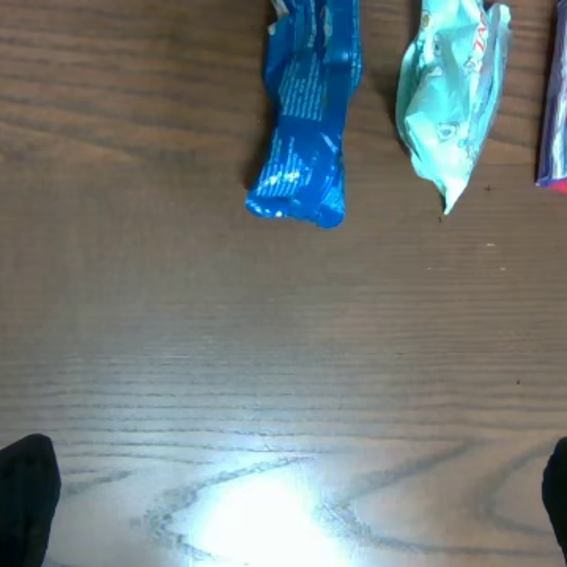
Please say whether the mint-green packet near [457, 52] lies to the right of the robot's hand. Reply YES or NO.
YES.
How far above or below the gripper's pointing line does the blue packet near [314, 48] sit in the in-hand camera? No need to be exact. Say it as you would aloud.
Up: seven centimetres.
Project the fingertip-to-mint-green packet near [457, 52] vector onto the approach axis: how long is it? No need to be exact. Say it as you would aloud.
Twenty-four centimetres.
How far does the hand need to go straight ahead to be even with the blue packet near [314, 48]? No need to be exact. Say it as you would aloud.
Twenty-three centimetres.
